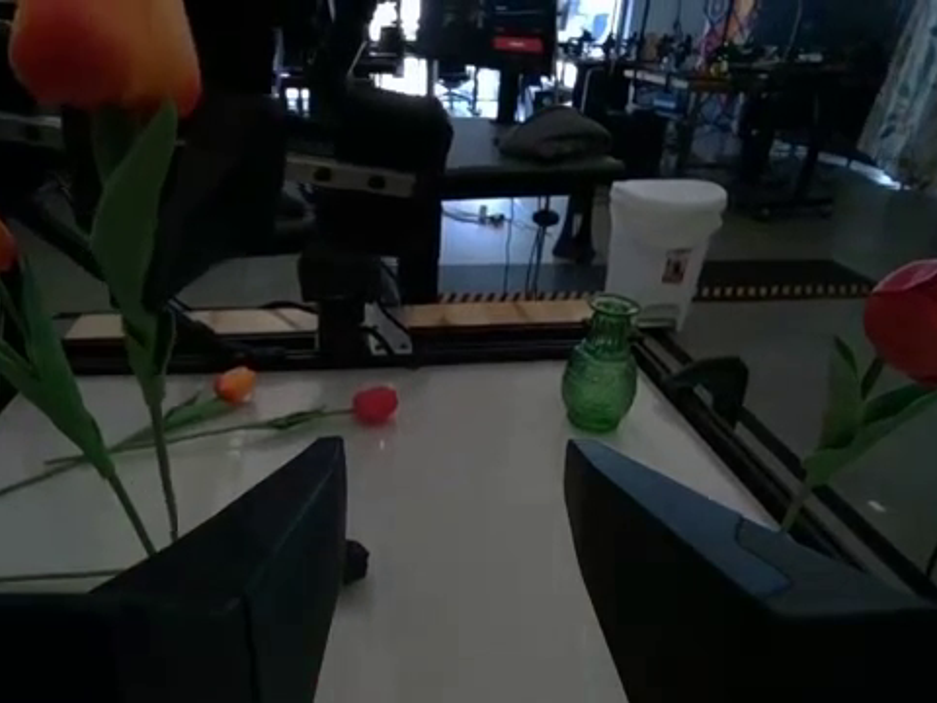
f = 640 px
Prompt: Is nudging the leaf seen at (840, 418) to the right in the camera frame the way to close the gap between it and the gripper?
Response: no

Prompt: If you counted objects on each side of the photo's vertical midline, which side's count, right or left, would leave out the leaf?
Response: left

